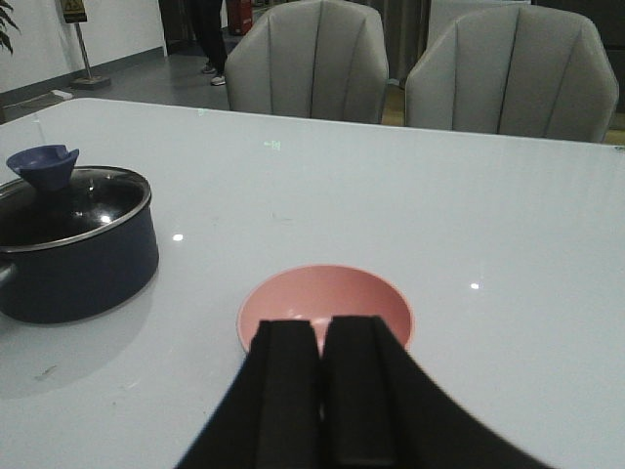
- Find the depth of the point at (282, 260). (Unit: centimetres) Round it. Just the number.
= 53
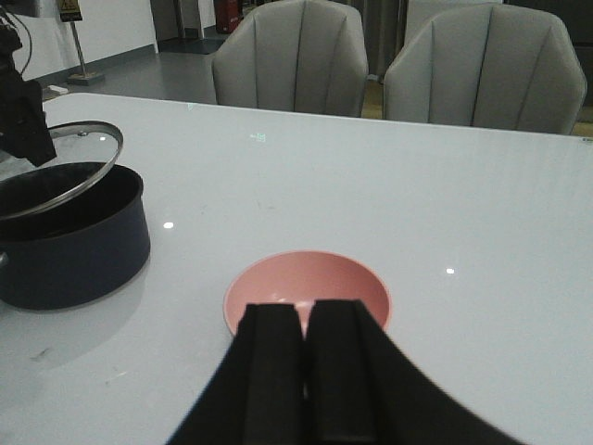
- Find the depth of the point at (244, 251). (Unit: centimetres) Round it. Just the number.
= 53
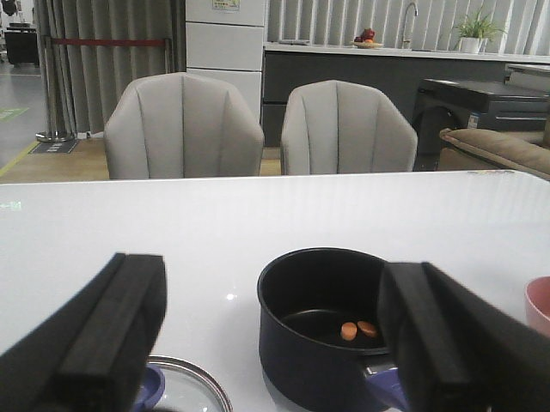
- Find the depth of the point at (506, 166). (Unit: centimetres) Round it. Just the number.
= 164
